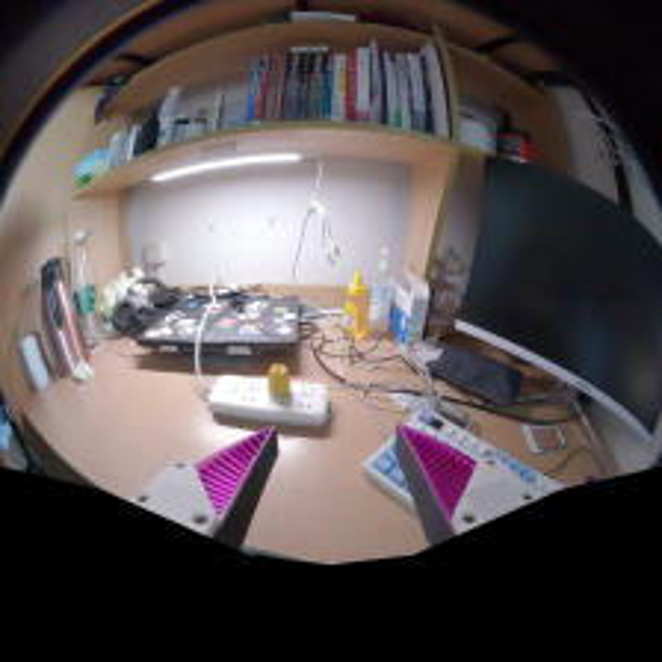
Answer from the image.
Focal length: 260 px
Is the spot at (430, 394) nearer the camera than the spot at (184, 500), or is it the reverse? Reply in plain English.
The spot at (184, 500) is nearer.
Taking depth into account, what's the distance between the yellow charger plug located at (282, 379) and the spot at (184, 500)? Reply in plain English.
About 0.290 m.
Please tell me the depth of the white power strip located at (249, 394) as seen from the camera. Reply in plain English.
0.369 m, roughly.
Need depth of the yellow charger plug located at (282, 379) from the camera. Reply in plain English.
Approximately 0.356 m.
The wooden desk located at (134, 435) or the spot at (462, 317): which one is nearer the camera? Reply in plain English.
That's the wooden desk located at (134, 435).
